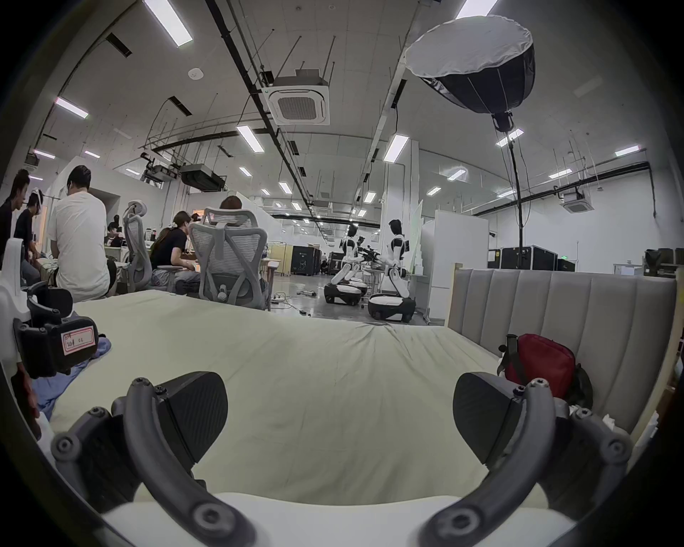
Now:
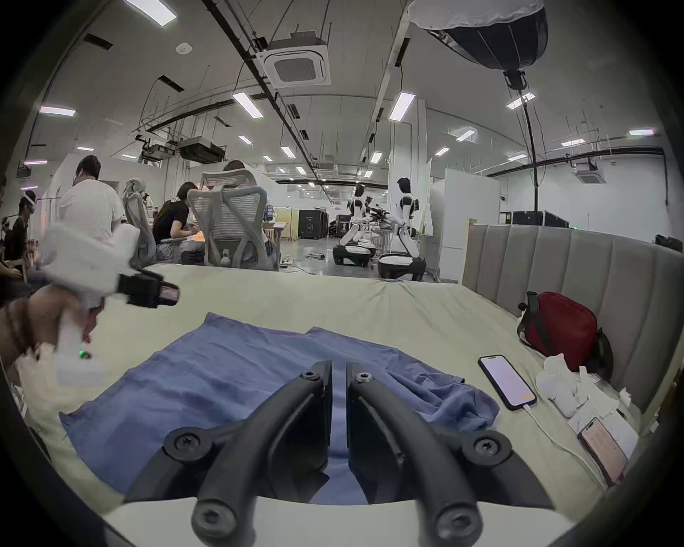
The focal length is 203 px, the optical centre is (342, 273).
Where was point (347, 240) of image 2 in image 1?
[339, 279]
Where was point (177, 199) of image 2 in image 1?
[174, 224]
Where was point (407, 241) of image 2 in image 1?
[397, 282]
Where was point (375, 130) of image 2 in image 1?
[370, 170]
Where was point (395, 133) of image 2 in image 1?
[389, 174]
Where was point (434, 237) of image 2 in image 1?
[424, 277]
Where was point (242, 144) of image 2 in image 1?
[242, 176]
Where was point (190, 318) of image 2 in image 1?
[186, 353]
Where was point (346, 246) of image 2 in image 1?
[338, 285]
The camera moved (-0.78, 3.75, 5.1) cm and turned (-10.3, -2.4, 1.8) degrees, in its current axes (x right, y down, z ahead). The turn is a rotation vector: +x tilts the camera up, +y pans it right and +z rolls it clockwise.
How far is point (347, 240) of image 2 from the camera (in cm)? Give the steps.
Match in image 1: (339, 279)
Lens distortion: small
Corrected for the turn = (339, 279) rotated by (10.3, 2.4, -1.8) degrees = (347, 242)
Parallax in y = 242 - 240 = 2 px, too small to triangulate
Depth by eye ≈ 376.1 cm
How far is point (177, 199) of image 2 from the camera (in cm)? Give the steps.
Match in image 1: (174, 224)
Lens distortion: too large to triangulate
Depth by eye ≈ 133.4 cm
